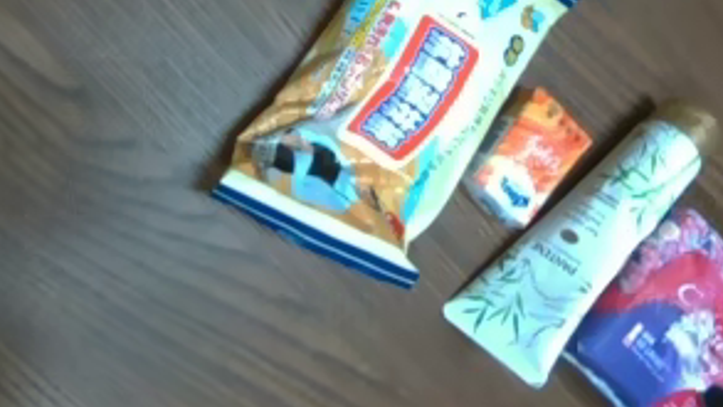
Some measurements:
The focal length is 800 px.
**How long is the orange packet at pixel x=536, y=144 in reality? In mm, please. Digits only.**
79

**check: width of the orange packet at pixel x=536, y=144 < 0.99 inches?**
Nope.

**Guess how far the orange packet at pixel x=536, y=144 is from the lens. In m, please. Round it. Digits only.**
0.50

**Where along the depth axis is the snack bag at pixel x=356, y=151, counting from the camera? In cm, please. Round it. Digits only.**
46

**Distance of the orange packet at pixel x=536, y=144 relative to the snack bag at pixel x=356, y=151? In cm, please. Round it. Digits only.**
12

